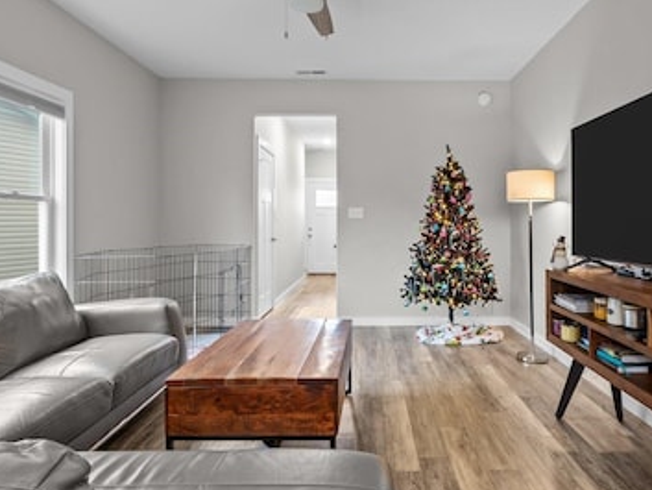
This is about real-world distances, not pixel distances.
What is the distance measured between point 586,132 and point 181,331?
274 centimetres

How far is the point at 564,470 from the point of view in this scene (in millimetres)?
2331

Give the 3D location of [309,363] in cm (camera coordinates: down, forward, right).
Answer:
(52, 242, -6)

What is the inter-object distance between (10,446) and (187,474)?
0.78 m

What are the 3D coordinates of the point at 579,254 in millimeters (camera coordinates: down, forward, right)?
(52, 3010, 1510)

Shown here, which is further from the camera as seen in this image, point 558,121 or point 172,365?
point 558,121

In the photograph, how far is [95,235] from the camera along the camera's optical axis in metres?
4.52

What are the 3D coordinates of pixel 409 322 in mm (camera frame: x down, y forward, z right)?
(806, 5558, 899)

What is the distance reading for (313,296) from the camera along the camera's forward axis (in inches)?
318

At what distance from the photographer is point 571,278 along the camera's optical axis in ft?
8.58

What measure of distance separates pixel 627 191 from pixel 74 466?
8.27 ft

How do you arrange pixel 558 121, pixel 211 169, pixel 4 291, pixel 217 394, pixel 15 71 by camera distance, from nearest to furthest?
pixel 217 394 < pixel 4 291 < pixel 15 71 < pixel 558 121 < pixel 211 169

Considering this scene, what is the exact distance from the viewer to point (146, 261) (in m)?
5.31

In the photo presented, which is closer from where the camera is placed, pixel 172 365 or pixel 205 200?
pixel 172 365

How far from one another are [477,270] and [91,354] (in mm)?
3312

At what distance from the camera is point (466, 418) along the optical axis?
2964 millimetres

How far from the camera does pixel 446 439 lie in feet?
8.91

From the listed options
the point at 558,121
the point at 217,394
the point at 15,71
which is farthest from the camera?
the point at 558,121

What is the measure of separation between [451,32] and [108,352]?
10.7 ft

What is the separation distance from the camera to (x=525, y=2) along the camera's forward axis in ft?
11.3

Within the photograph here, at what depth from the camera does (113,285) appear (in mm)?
4773

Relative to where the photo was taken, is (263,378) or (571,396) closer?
(263,378)

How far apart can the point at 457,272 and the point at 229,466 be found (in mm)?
3736
